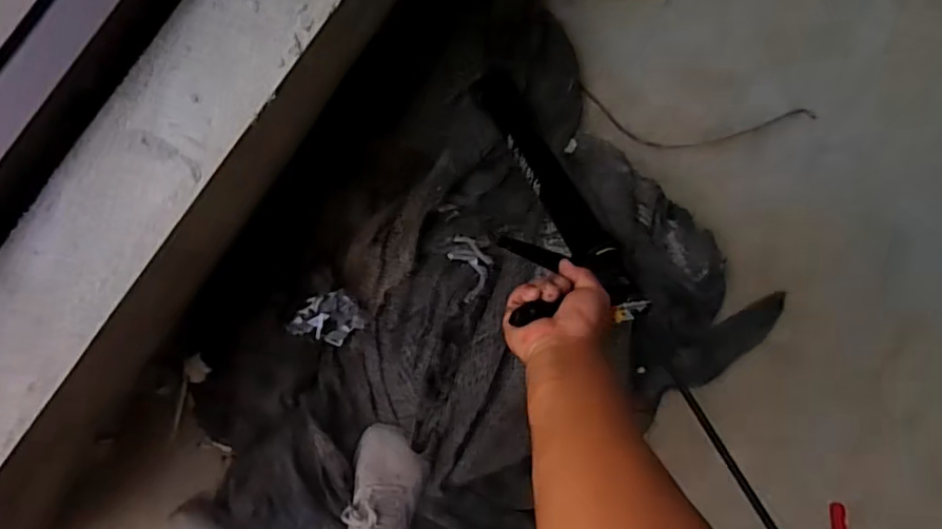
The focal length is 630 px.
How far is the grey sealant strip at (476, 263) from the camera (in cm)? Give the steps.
Edges: (453, 236), (477, 297)
Real size ≈ 10.2 cm
Size in pixels = √((477 − 453)² + (297 − 236)²) = 66 px
Depth = focal length × real size / size in pixels = 630 × 10.2 / 66 = 97.4 cm
